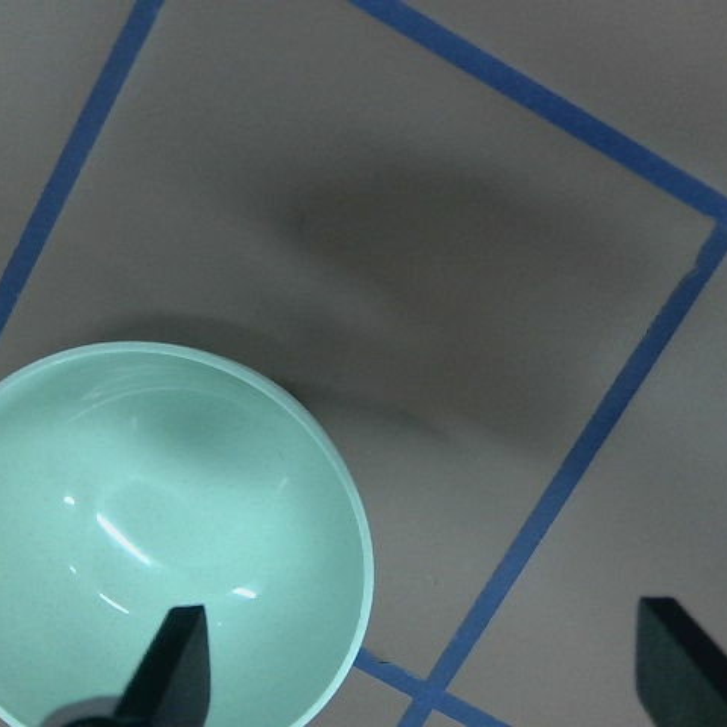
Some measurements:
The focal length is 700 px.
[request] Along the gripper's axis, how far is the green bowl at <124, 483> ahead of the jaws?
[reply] 11.8 cm along the approach axis.
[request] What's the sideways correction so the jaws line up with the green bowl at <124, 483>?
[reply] Should be 10.8 cm to the left.
